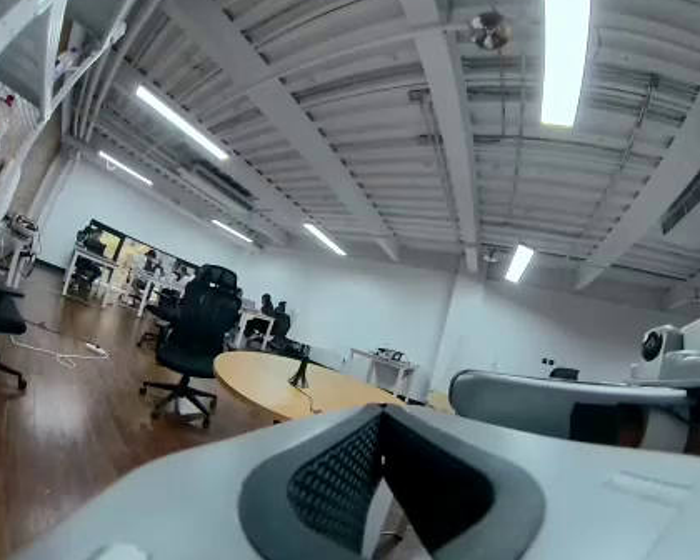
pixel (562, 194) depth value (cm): 208
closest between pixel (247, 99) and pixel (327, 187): pixel (247, 99)
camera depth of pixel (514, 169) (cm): 211
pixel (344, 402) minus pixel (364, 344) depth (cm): -402
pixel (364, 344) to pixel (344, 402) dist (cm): 411
